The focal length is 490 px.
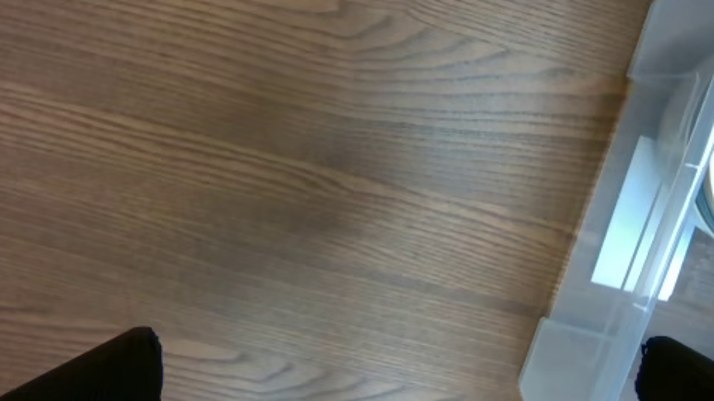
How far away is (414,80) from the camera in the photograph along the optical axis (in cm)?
36.6

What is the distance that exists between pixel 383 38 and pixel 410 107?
2.18 inches

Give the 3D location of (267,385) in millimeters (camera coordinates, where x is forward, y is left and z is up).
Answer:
(414, 72, -150)

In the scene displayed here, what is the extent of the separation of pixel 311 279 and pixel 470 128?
173 millimetres

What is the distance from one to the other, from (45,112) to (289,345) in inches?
10.01

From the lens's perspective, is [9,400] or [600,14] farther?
[600,14]

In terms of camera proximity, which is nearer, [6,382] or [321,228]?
[321,228]

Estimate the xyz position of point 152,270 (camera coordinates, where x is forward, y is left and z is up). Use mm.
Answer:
(399, 157, -54)

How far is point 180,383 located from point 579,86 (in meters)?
0.397

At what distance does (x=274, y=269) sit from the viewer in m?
0.395

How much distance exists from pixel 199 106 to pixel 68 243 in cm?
14.7

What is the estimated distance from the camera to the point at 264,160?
1.247ft

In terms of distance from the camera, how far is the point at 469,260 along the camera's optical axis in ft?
1.277

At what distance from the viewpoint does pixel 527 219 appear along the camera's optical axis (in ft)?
1.253

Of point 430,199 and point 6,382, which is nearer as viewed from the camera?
point 430,199

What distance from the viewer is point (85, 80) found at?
374 millimetres

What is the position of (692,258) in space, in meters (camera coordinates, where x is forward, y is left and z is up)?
(0.382, -0.279, -0.049)

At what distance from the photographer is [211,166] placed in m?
0.382

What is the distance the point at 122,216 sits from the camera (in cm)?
39.2

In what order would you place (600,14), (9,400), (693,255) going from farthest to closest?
(693,255) → (600,14) → (9,400)

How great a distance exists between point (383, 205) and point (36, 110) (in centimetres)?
26.5

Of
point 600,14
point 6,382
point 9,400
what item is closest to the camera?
point 9,400

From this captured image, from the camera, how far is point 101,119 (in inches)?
14.91
